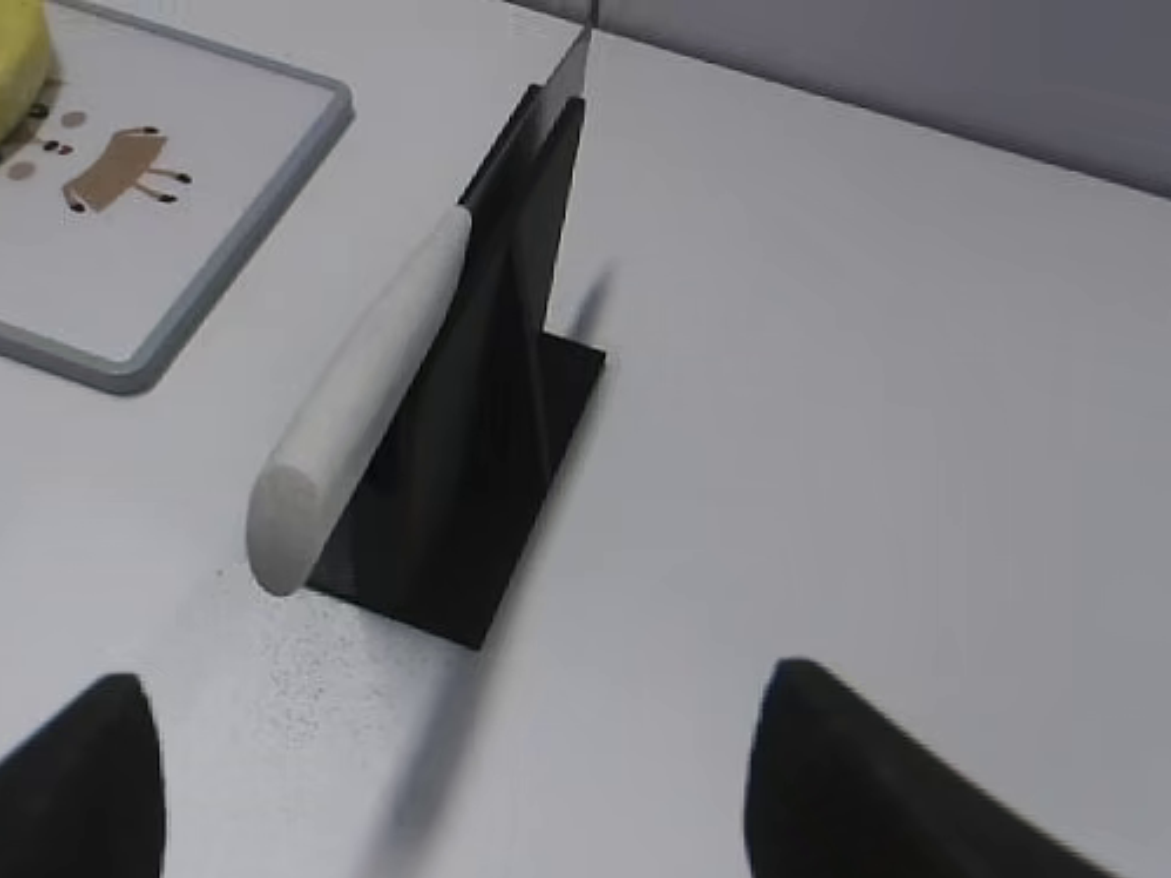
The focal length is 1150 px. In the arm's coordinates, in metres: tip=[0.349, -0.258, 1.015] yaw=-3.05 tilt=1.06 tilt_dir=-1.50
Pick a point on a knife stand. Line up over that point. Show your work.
Knife stand: at (472, 470)
Spot straight below the gripper: below the picture
Offset right in the picture ≈ 0.017 m
Offset up in the picture ≈ 0.213 m
Picture right, in the arm's axes = (cos(yaw), sin(yaw)) = (cos(-3.05), sin(-3.05)) = (-0.996, -0.091)
Picture up, in the arm's axes = (-sin(yaw), cos(yaw)) = (0.091, -0.996)
Move = offset right · picture right + offset up · picture up = 0.017 · (-0.996, -0.091) + 0.213 · (0.091, -0.996) = (0.002, -0.214) m
Target = tip + move = (0.349, -0.258) + (0.002, -0.214) = (0.351, -0.472) m
Distance to move = √(0.002² + (-0.214)²) = 0.214 m
Lined up to begin with (within 0.02 m)? 0.214 ≥ 0.02, so no
